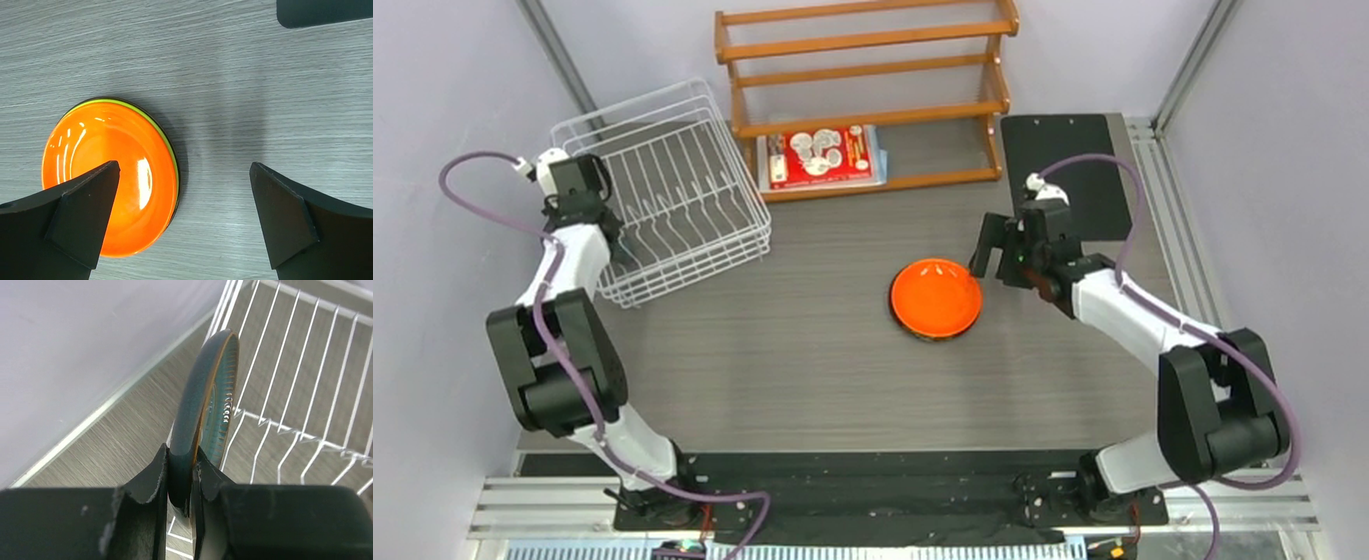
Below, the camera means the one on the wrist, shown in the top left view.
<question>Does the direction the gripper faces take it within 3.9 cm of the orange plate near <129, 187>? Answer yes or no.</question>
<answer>no</answer>
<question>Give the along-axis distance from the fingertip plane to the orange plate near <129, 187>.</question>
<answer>~1.1 in</answer>
